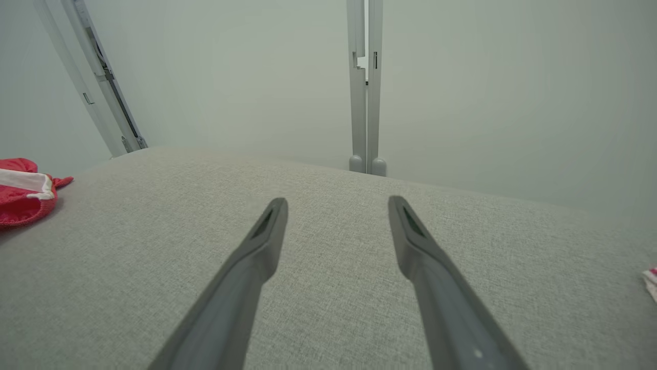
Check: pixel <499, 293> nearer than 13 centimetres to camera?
No
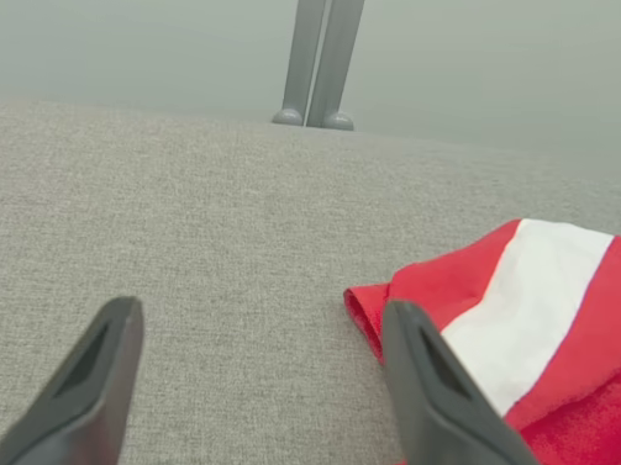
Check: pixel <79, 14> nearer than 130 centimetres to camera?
Yes
